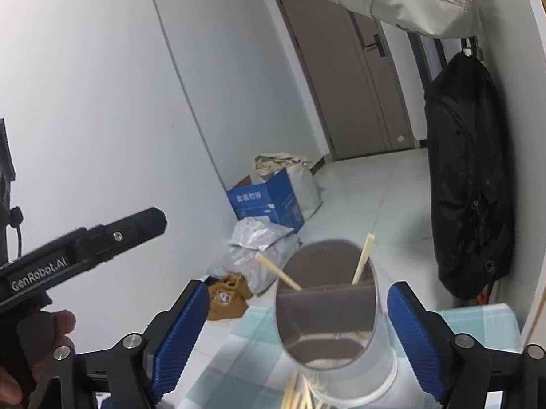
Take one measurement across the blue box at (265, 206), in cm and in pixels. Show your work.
Actual span ≈ 35.0 cm
Opposite edges: (237, 216), (295, 196)
Apparent span = √((295 − 237)² + (216 − 196)²) = 61 px
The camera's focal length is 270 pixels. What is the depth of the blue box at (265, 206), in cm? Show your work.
Depth = focal length × actual span ÷ apparent span = 270 × 35.0 ÷ 61 = 154.9 cm
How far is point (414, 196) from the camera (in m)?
1.518
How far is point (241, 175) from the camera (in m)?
1.640
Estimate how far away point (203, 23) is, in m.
1.374
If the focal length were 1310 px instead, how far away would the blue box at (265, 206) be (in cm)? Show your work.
Depth = focal length × actual span ÷ apparent span = 1310 × 35.0 ÷ 61 = 751.6 cm
